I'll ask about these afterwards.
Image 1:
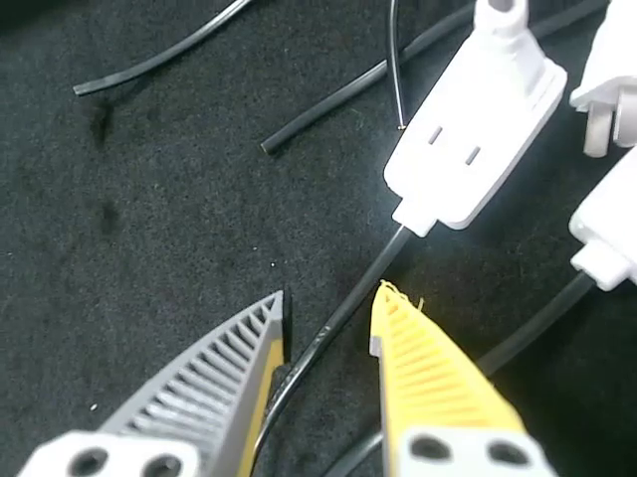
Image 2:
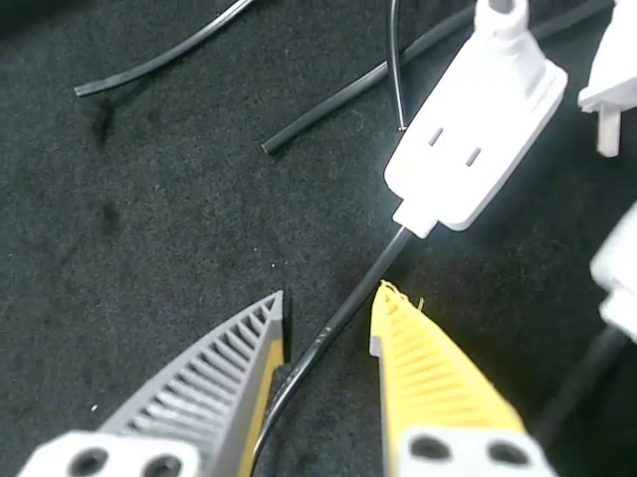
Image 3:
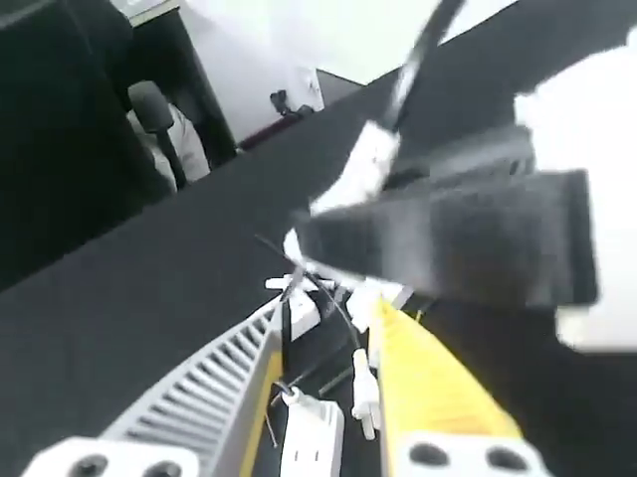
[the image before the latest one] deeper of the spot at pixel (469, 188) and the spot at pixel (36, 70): spot at pixel (36, 70)
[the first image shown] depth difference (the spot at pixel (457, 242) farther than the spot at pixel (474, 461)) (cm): 7.0
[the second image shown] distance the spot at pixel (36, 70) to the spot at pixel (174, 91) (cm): 8.2
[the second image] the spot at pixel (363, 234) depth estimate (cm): 15.2
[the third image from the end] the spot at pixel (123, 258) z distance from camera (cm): 18.2
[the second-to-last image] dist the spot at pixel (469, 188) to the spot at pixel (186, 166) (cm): 10.9
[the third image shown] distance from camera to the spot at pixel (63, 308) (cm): 42.5
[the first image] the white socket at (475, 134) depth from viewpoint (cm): 12.4
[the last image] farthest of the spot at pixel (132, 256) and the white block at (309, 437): spot at pixel (132, 256)
